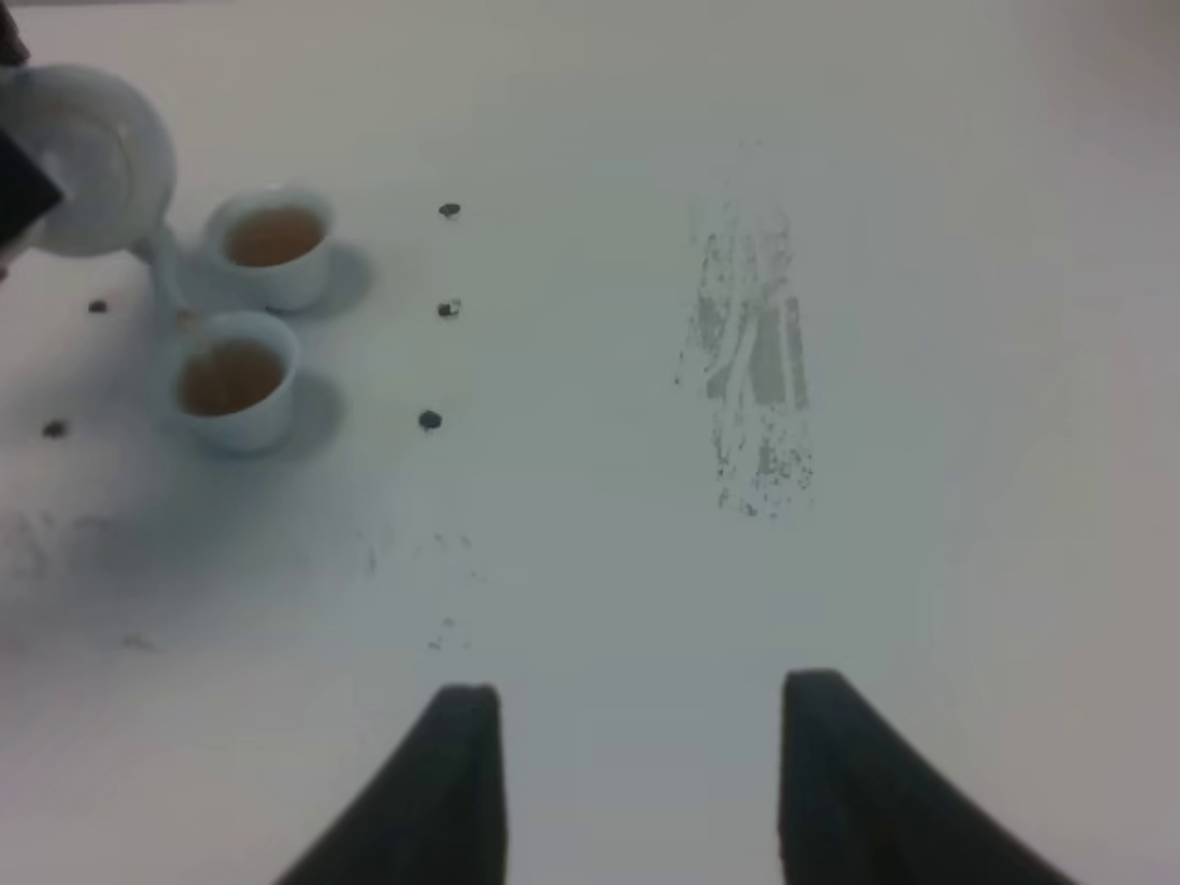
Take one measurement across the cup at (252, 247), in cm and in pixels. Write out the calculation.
Actual span ≈ 5.3 cm
Edges: (207, 247), (329, 247)
Apparent span = 329 - 207 = 122 px
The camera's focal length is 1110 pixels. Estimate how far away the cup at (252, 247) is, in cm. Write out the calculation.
Distance from the camera = focal length × actual span / apparent span = 1110 × 5.3 / 122 = 48.2 cm
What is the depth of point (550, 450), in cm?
46.8
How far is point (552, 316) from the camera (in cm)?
52.0
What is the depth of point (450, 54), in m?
0.661
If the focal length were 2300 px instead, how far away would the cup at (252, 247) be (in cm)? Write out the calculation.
Distance from the camera = focal length × actual span / apparent span = 2300 × 5.3 / 122 = 99.9 cm
